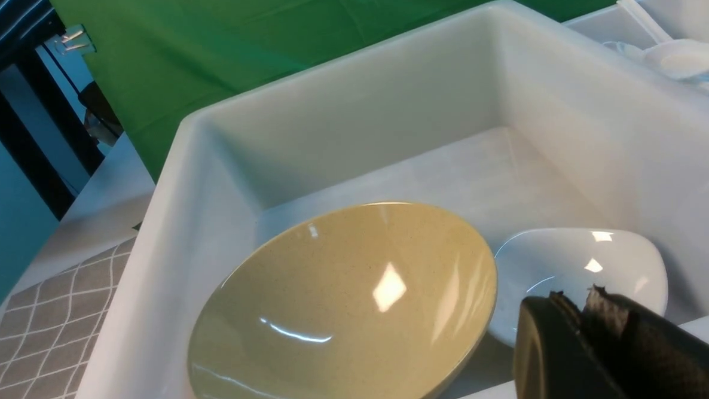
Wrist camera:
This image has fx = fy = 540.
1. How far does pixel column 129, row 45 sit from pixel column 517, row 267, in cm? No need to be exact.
51 cm
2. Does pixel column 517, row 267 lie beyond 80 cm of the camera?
nope
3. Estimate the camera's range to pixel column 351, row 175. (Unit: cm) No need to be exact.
69 cm
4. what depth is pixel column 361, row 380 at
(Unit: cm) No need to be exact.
41 cm
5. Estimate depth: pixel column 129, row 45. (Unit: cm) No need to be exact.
65 cm
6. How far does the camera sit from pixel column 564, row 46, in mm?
481 mm
